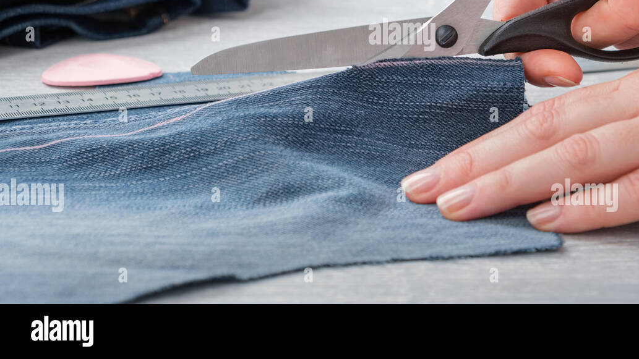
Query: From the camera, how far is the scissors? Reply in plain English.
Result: That's 436 mm.
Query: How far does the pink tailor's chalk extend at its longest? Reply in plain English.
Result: 52 mm end to end.
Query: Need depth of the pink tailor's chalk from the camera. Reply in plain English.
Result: Maybe 500 mm.
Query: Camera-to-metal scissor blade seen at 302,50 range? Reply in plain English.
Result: Its depth is about 423 mm.
